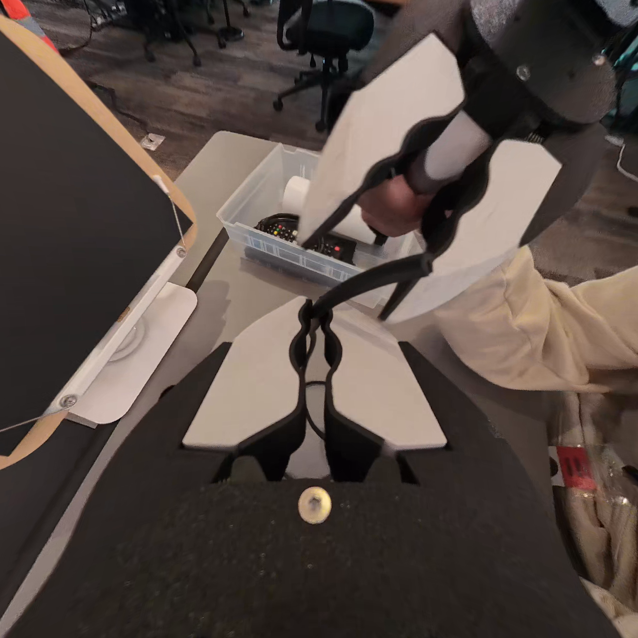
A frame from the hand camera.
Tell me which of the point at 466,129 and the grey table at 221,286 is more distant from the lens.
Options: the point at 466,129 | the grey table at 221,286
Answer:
the grey table at 221,286
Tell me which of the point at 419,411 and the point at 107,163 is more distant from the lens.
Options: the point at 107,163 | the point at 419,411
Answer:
the point at 107,163
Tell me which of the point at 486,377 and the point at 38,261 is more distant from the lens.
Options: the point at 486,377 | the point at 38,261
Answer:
the point at 486,377
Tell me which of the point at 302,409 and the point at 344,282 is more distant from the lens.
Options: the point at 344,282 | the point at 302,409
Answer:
the point at 344,282
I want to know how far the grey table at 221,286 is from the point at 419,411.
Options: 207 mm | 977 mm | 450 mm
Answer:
450 mm
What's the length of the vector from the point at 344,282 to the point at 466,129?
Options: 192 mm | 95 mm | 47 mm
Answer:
95 mm
